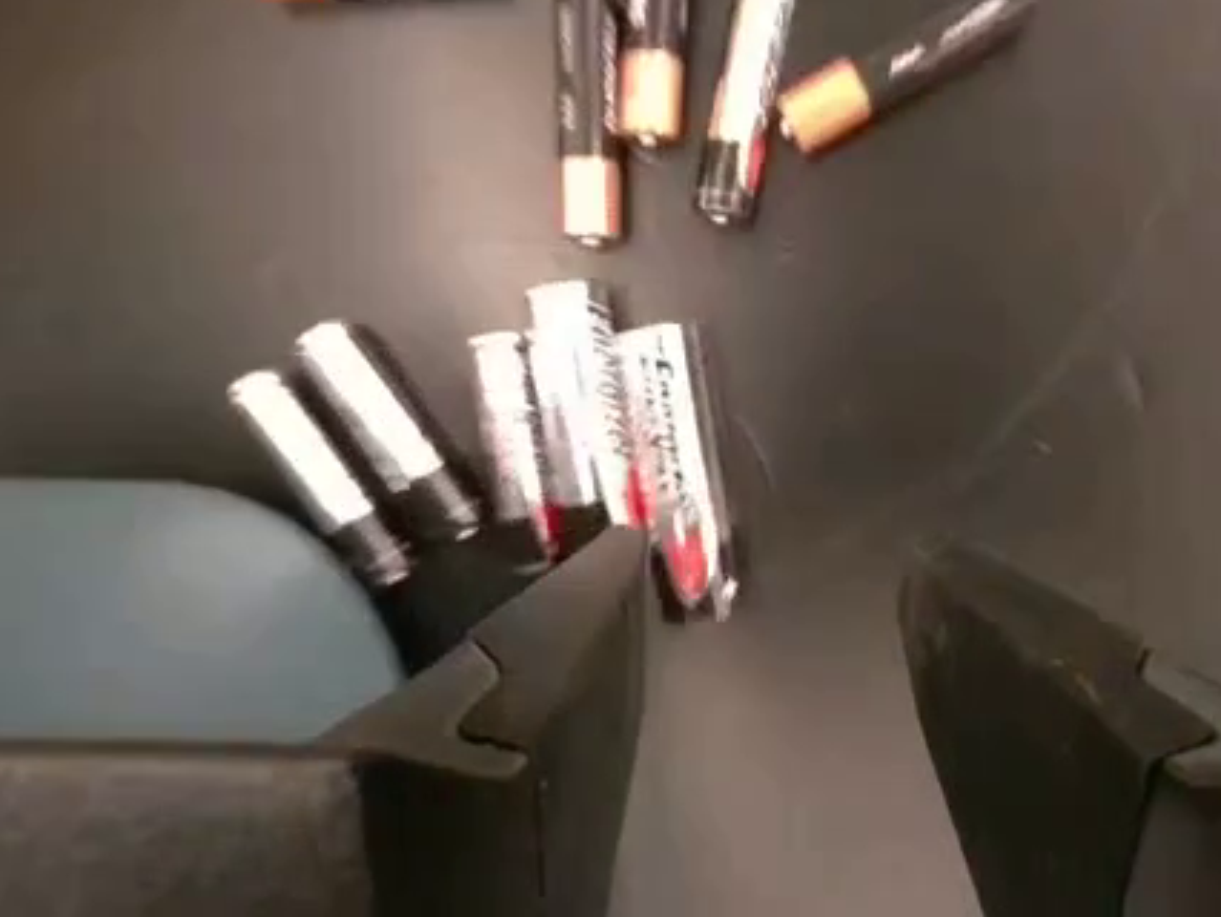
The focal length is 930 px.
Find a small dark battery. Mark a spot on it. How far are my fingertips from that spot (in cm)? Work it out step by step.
Where the fingertips would meet: pixel (779, 578), depth ≈ 11.0 cm
Small dark battery: pixel (434, 505), depth ≈ 16.4 cm
Forward = object depth − fingertip depth = 16.4 − 11.0 = 5.4 cm
Right of the fingertips ≈ -5.6 cm
Down from the fingertips ≈ -0.3 cm
Straight-line distance = √(forward² + right² + down²) = √(5.4² + (-5.6)² + (-0.3)²) = 7.8 cm
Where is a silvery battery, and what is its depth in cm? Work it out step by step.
Pixel: (663, 351)
Edges: (658, 324), (704, 613)
Size in the image = √((704 − 658)² + (613 − 324)²) = 293 px
True size ≈ 5.0 cm
Depth = focal length × true size / size in the image = 930 × 5.0 / 293 = 15.9 cm
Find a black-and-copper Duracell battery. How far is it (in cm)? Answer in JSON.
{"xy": [846, 90], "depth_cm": 14.7}
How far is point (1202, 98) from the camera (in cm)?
14.9
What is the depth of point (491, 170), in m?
0.162
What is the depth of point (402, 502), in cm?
16.6
